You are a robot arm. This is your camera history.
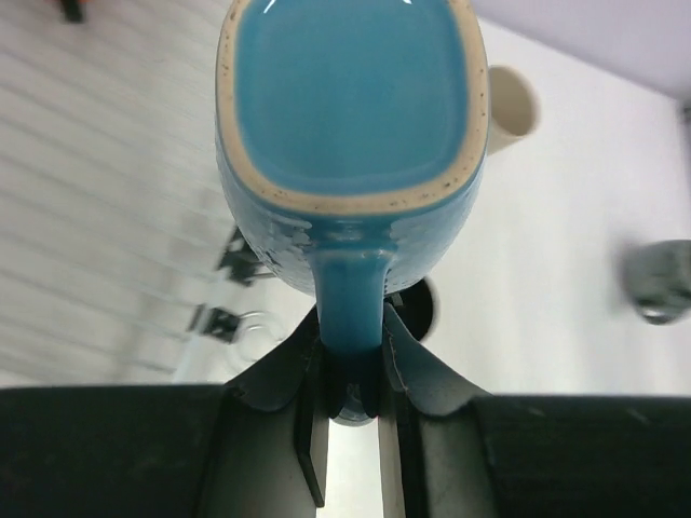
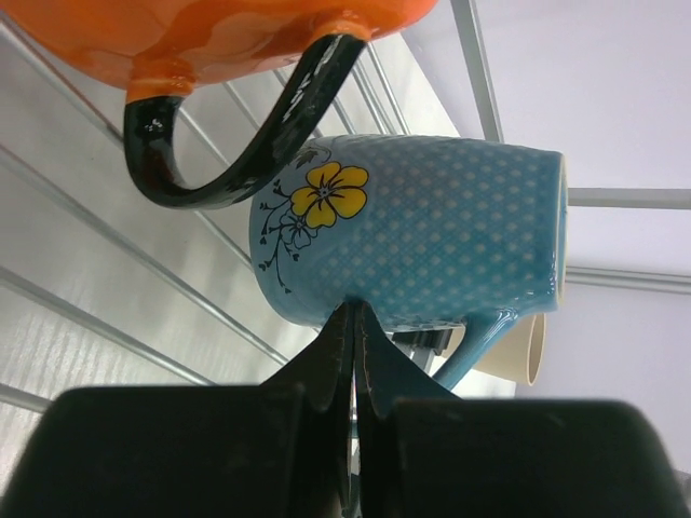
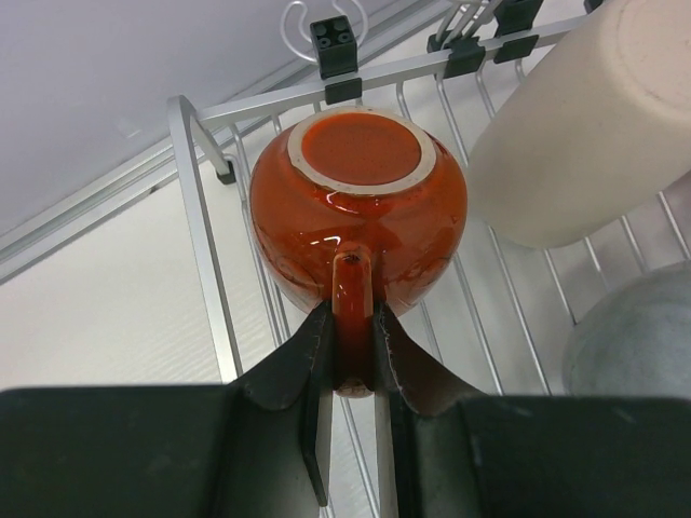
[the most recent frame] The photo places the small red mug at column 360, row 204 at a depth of 13.5 centimetres.
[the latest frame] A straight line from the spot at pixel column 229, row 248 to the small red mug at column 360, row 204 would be 16.0 centimetres long.
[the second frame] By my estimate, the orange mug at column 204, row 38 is 8.7 centimetres from the camera.
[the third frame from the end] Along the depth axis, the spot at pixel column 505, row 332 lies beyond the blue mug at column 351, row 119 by 39.8 centimetres.
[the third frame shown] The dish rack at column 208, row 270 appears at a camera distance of 16.9 centimetres.
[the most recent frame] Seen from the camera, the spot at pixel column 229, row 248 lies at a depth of 27.2 centimetres.
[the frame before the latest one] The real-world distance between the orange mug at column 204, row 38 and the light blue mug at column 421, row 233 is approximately 7.5 centimetres.
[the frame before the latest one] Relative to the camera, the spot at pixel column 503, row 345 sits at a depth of 36.9 centimetres.
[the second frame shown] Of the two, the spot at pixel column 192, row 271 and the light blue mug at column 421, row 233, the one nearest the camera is the light blue mug at column 421, row 233.
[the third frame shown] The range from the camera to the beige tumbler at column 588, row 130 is 13.5 centimetres.
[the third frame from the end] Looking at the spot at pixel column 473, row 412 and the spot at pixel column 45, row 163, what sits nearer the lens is the spot at pixel column 473, row 412.
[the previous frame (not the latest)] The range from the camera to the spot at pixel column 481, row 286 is 12.4 centimetres.
